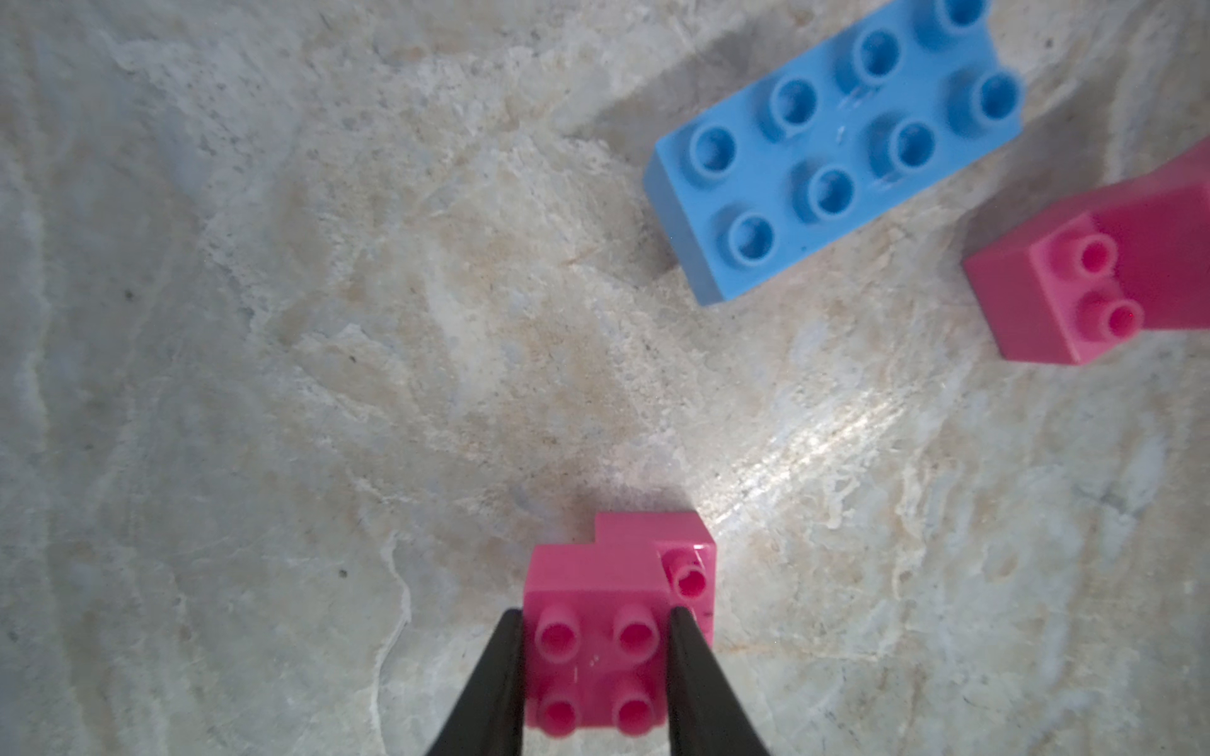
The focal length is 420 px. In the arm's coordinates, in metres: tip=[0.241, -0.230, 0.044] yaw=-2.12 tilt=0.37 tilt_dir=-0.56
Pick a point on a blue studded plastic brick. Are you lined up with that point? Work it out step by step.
Blue studded plastic brick: at (897, 103)
Spot straight below the gripper: (596, 624)
Error right in the image ≈ 0.056 m
Error up in the image ≈ 0.100 m
Image right, in the arm's axes = (cos(yaw), sin(yaw)) = (cos(-2.12), sin(-2.12)) = (-0.522, -0.853)
Image up, in the arm's axes = (-sin(yaw), cos(yaw)) = (0.853, -0.522)
Move = error right × image right + error up × image up = 0.056 × (-0.522, -0.853) + 0.100 × (0.853, -0.522) = (0.056, -0.100) m
Target = tip + move = (0.241, -0.230) + (0.056, -0.100) = (0.297, -0.330) m
Distance to move = √(0.056² + (-0.100)²) = 0.115 m
Lined up (within 0.02 m)? 0.115 ≥ 0.02, so no
